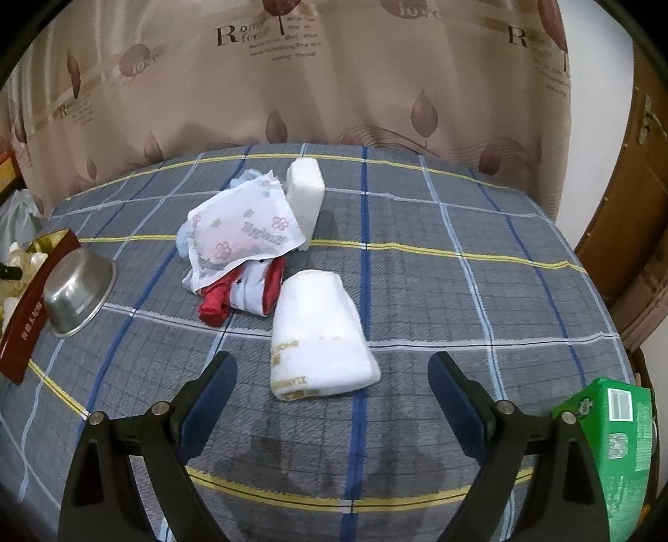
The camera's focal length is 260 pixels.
### Would you say point (237, 311) is behind point (351, 134), depth-wise, from the camera's view? Yes or no?
No.

### Has point (400, 136) got more than 0.3 m of space between it and the camera? Yes or no?
Yes.

### Depth reading at point (441, 388)? Report lengths in meters.
0.090 m.

### Say the depth of point (469, 378). Report lengths in meters.
0.153 m.

### What's the depth of point (244, 165) in this frame? Report lengths in meters.
0.382 m.

